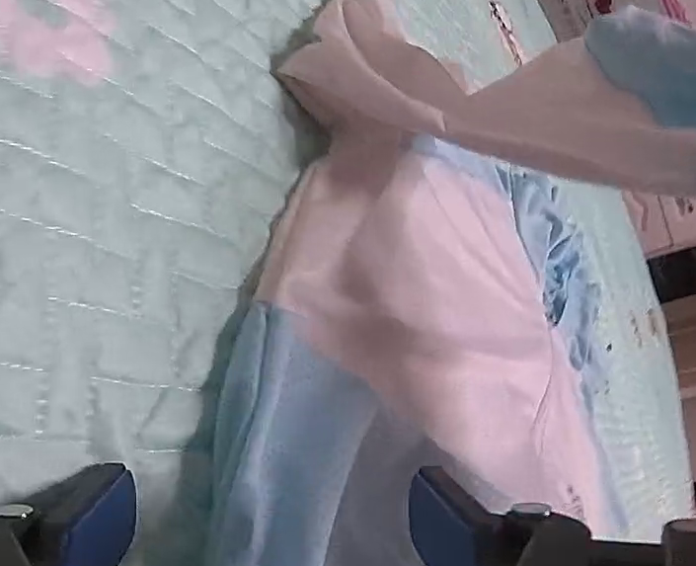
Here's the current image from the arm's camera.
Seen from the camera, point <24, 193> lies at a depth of 5.5 inches.
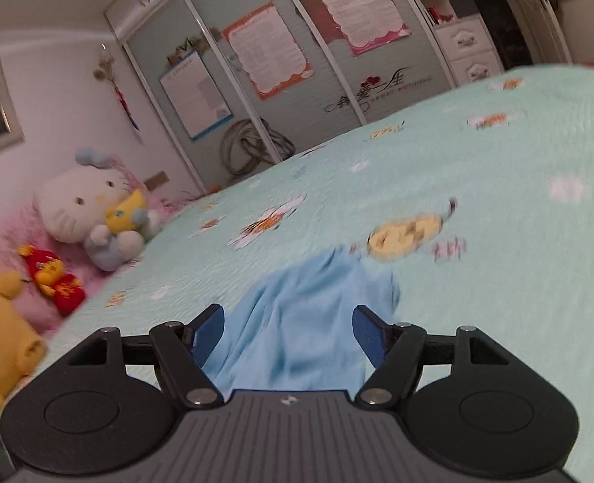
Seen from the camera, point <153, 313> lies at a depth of 18.2 inches.
